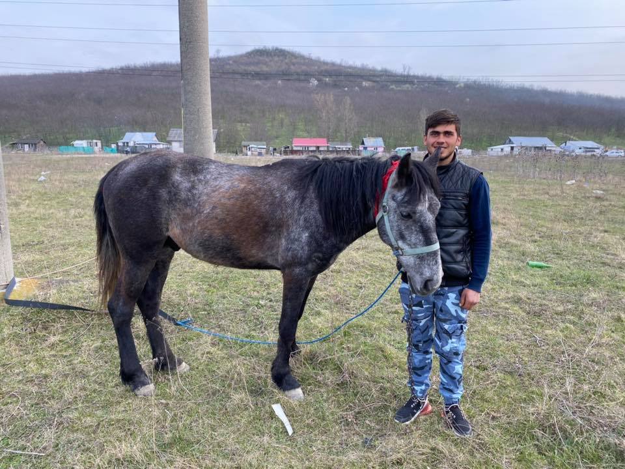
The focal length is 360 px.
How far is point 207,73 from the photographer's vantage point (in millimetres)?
4551

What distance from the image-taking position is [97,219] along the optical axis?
3.25m

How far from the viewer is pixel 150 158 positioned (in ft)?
9.96

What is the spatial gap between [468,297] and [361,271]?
3.55m

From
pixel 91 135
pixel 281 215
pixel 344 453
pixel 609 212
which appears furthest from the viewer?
pixel 91 135

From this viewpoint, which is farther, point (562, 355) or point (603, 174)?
point (603, 174)

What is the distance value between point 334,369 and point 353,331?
2.44 ft

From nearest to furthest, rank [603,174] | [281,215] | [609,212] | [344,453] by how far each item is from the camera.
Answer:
[344,453], [281,215], [609,212], [603,174]

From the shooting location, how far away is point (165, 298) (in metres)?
4.75

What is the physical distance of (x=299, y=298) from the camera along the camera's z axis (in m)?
2.90

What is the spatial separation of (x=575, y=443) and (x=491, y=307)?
7.50ft

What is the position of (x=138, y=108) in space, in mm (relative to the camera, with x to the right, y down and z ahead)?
(-38577, -27905, 78812)

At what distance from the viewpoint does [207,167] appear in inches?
120

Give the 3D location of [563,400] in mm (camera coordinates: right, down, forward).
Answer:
(1945, 1289, 2758)

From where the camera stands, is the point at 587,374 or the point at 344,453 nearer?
the point at 344,453

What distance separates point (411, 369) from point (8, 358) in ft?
11.8

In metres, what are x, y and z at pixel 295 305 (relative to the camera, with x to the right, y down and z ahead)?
(-0.14, 0.57, 2.89)

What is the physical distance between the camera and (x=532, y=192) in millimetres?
13727

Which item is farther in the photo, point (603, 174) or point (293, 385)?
point (603, 174)

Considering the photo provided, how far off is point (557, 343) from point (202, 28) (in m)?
5.44

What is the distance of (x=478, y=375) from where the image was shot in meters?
3.20

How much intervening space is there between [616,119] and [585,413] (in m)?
94.0

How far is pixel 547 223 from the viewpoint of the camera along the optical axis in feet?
29.4
